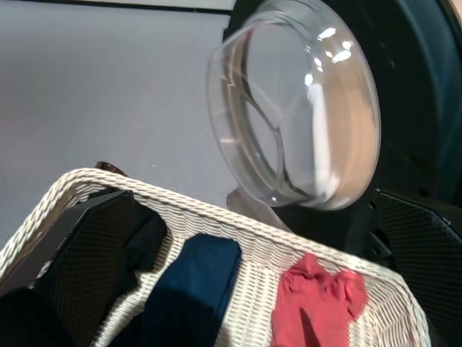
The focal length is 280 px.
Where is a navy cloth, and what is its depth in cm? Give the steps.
Pixel: (186, 303)
Edge pixels: (157, 282), (219, 327)
Apparent size = sqrt((219 - 157)^2 + (327 - 282)^2) = 77 px
Physical size ≈ 8.1 cm
Depth = focal length * physical size / apparent size = 280 * 8.1 / 77 = 29.5 cm
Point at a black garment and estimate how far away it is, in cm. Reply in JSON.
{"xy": [29, 322], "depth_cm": 5.7}
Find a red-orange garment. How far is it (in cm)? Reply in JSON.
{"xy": [318, 303], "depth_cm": 32.1}
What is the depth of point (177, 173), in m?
0.863
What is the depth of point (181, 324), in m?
0.278
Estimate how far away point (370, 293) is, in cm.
31.8
